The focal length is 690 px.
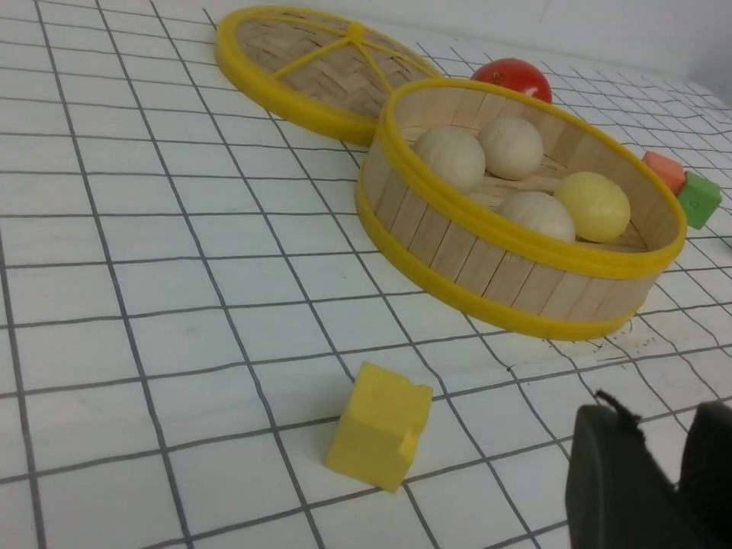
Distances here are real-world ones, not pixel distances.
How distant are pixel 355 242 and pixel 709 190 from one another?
351 mm

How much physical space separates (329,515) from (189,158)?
0.260 metres

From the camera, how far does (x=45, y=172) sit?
391 mm

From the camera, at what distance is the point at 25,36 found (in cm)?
50.1

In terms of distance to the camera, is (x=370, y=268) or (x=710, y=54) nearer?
(x=370, y=268)

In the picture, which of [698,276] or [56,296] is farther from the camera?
[698,276]

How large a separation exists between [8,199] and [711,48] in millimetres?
1046

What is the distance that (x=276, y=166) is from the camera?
475mm

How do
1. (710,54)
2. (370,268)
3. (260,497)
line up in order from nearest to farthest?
(260,497) → (370,268) → (710,54)

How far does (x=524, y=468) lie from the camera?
1.100ft

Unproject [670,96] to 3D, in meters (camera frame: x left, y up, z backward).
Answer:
(-0.429, 0.251, -0.964)

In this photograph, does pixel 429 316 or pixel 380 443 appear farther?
pixel 429 316

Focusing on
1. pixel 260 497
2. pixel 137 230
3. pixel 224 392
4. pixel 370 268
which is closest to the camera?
pixel 260 497

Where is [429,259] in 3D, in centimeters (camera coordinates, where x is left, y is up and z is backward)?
(-3.8, 0.9, -41.3)

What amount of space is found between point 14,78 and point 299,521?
35.0 cm

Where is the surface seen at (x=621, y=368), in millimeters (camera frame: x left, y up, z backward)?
(-157, -58, -419)

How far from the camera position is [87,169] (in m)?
0.405

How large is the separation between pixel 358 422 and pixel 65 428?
0.377ft

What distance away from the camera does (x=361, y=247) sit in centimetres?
43.5

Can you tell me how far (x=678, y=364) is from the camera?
448mm

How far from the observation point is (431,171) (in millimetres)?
436

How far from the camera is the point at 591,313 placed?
0.418 meters

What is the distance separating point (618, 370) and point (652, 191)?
163 millimetres
